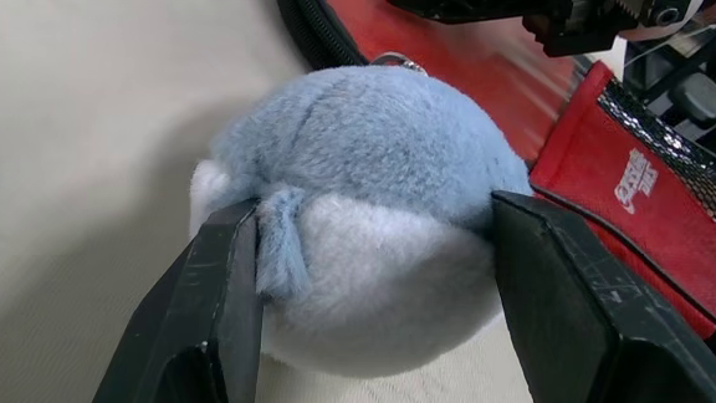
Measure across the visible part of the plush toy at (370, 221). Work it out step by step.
Actual span ~ 6.5 cm
Edges: (284, 86), (452, 349)
Apparent span = sqrt((452 - 284)**2 + (349 - 86)**2) = 312 px
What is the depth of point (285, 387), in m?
0.107
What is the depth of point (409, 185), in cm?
8.9
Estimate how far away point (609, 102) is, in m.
0.249
